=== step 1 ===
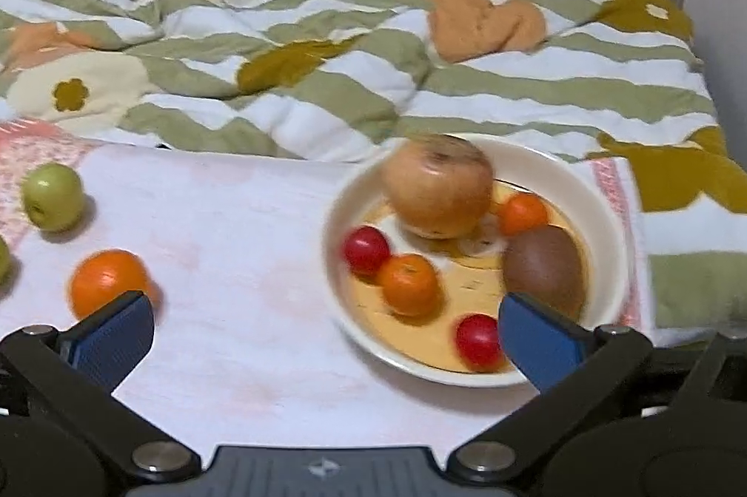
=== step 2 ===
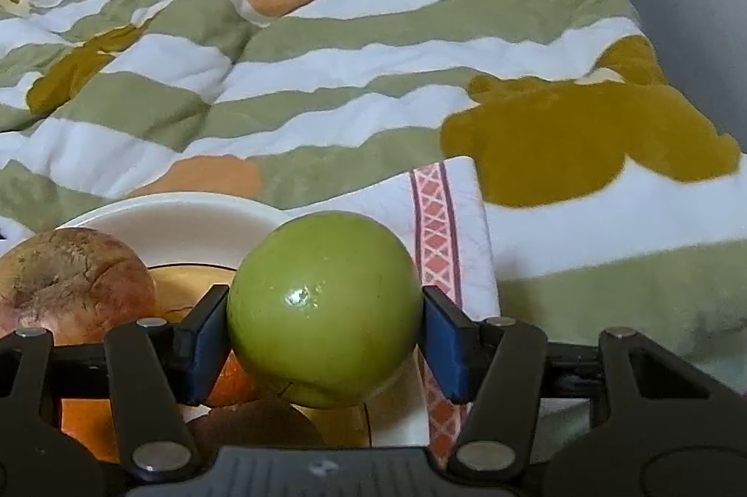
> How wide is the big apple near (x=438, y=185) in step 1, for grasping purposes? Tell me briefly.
Around 0.071 meters, I'd say.
